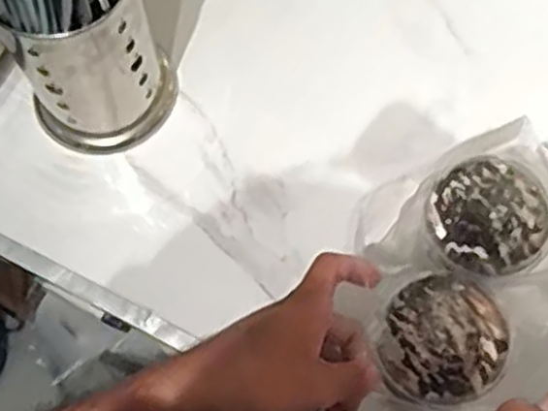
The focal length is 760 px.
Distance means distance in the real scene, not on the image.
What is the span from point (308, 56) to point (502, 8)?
8.04 inches

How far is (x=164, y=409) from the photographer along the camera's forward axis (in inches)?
15.11

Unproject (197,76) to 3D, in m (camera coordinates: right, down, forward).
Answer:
(-0.075, -0.126, 0.750)

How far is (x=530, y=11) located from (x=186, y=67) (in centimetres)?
34.8

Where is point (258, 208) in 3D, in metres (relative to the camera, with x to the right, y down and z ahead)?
(-0.014, 0.003, 0.703)

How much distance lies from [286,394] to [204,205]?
13.06 inches

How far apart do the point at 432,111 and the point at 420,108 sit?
12 mm

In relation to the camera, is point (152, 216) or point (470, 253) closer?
point (470, 253)

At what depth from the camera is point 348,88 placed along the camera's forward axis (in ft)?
2.420

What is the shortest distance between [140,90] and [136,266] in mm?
157

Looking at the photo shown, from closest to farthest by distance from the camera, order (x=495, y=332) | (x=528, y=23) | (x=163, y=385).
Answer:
1. (x=163, y=385)
2. (x=495, y=332)
3. (x=528, y=23)

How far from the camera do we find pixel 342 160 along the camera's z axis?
722mm

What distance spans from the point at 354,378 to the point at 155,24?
1.570 ft

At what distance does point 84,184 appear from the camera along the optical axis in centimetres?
71.6

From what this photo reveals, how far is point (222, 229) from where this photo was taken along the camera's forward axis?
2.274ft

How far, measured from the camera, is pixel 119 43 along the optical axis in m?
0.611

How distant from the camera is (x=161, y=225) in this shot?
2.290 feet

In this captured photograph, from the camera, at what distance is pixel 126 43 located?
61.9cm

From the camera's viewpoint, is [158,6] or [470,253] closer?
[470,253]

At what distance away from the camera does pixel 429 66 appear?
742mm

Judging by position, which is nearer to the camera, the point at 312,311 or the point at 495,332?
the point at 312,311

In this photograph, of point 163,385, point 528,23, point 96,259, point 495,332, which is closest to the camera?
point 163,385

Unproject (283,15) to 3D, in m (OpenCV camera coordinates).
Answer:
(0.010, -0.188, 0.761)
